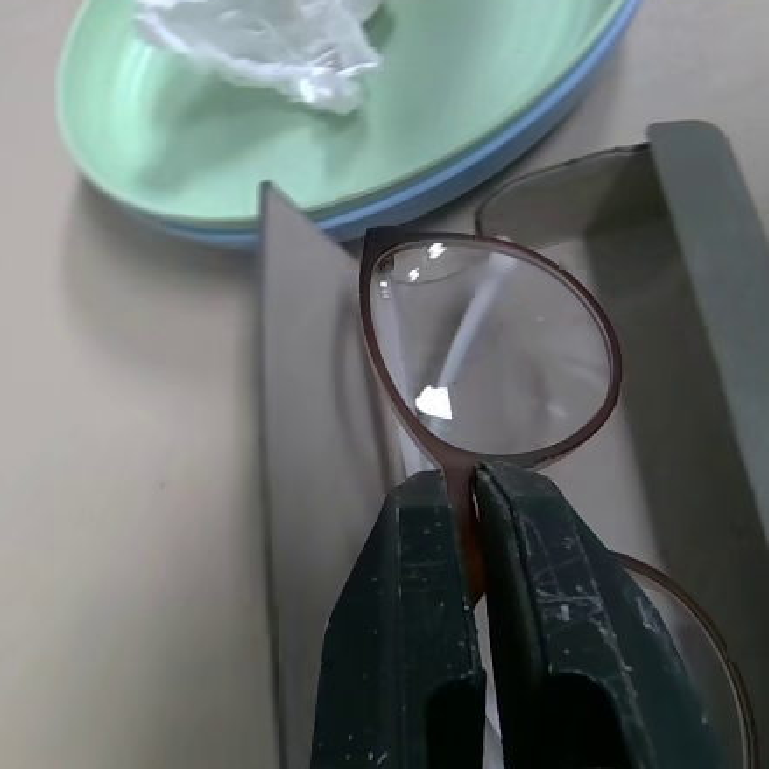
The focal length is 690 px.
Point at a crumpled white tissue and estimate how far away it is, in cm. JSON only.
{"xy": [270, 32], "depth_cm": 21.7}
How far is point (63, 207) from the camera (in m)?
0.26
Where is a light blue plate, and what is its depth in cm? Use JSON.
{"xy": [575, 79], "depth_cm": 17.3}
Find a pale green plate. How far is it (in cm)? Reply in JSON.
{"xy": [409, 112], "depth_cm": 20.6}
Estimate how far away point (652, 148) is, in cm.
14.1
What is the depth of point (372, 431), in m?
0.14
